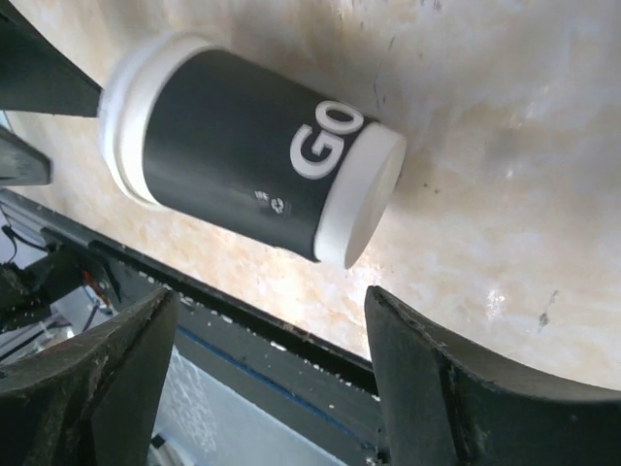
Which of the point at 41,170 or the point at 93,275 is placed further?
the point at 93,275

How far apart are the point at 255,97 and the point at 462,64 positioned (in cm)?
7.9

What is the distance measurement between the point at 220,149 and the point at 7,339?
81.0 cm

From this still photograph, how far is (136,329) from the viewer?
0.101 metres

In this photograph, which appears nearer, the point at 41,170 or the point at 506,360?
the point at 506,360

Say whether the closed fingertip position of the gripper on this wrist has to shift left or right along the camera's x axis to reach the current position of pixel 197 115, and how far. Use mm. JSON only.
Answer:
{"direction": "left", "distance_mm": 29}

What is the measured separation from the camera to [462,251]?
20.4 cm

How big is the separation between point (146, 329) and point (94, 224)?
443mm

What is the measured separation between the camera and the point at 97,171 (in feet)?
1.341

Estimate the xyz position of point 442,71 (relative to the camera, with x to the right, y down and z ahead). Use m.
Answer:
(0.051, -0.063, 0.167)

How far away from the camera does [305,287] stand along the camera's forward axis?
29.5cm

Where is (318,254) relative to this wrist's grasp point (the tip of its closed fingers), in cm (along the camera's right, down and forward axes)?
(1.7, -1.3, 1.8)

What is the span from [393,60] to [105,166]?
1.045ft

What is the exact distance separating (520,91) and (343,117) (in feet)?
0.208

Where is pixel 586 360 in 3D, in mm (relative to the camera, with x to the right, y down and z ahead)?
(123, 57, 194)

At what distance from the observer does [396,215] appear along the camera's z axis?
215mm

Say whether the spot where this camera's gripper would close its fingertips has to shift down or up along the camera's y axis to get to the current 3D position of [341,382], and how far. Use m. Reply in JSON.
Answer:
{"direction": "down", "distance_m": 0.094}

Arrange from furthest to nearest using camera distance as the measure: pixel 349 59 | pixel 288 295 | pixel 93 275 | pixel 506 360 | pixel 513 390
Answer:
1. pixel 93 275
2. pixel 288 295
3. pixel 349 59
4. pixel 506 360
5. pixel 513 390

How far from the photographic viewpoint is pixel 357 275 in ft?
0.841

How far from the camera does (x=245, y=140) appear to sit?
15.7cm

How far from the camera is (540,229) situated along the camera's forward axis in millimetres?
176

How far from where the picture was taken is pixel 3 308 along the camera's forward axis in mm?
474

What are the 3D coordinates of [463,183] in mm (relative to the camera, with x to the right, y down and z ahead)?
(66, -22, 186)

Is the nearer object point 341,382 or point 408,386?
point 408,386

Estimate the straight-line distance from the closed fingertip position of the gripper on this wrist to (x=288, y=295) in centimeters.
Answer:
16.7

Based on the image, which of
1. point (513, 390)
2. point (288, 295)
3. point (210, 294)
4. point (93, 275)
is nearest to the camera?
point (513, 390)

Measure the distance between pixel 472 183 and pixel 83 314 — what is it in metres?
0.718
